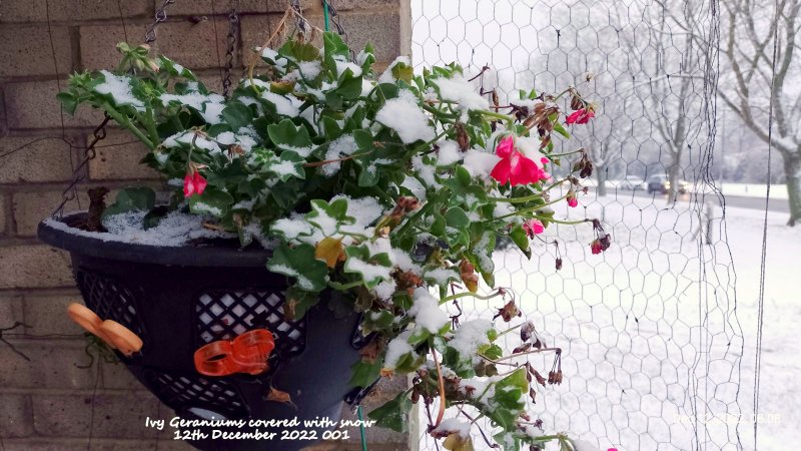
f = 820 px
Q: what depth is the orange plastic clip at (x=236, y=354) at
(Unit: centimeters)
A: 84.4
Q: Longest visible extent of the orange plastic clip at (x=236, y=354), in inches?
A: 3.3
